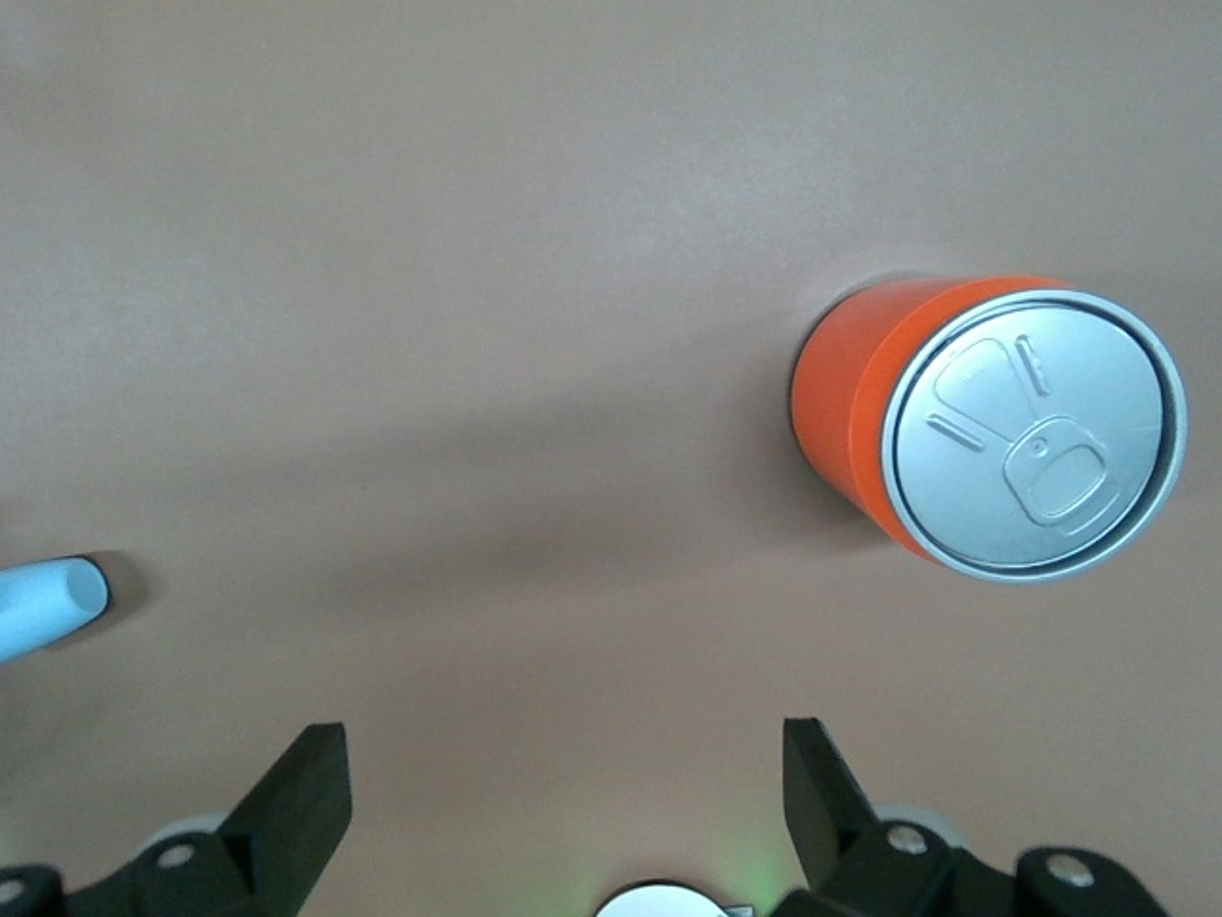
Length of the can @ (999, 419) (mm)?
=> 242 mm end to end.
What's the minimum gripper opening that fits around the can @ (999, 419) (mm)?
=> 169 mm or so.
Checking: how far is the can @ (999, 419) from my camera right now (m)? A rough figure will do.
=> Close to 0.40 m.
